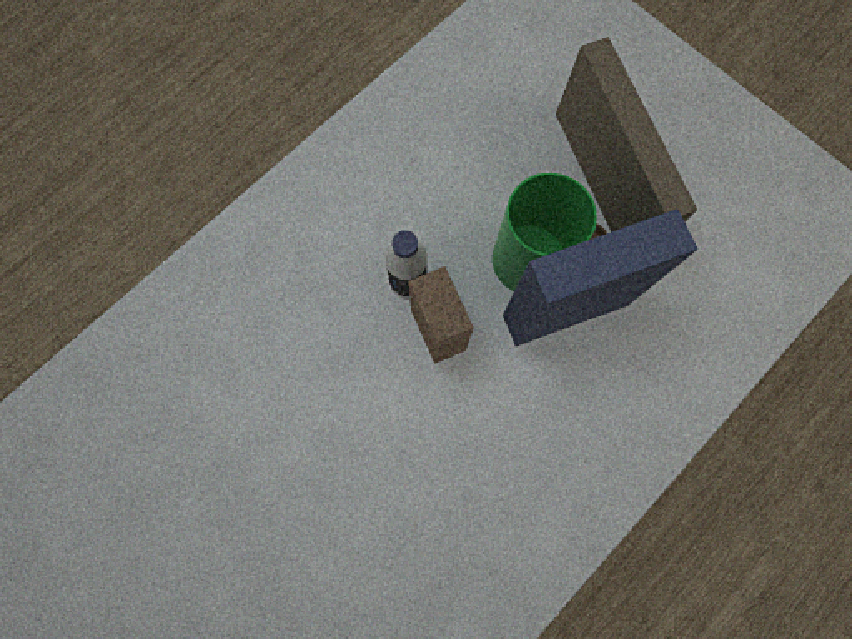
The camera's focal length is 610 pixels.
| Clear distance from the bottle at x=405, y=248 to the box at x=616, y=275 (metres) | 0.113 meters |
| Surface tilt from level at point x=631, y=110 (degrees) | 0° |
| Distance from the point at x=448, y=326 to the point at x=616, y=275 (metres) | 0.192 meters |
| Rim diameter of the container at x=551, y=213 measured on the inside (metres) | 0.099 meters |
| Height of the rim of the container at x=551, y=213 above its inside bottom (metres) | 0.153 meters |
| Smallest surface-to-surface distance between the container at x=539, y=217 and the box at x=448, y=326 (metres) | 0.083 meters |
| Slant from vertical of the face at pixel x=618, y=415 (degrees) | 90° |
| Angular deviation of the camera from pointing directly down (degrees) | 14° |
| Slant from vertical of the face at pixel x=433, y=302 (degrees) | 90° |
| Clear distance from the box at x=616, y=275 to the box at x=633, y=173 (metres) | 0.025 meters |
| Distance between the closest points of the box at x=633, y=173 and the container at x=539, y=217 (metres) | 0.074 meters |
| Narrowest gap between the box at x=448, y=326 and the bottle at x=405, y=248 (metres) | 0.015 meters |
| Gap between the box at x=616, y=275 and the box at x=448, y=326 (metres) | 0.065 meters |
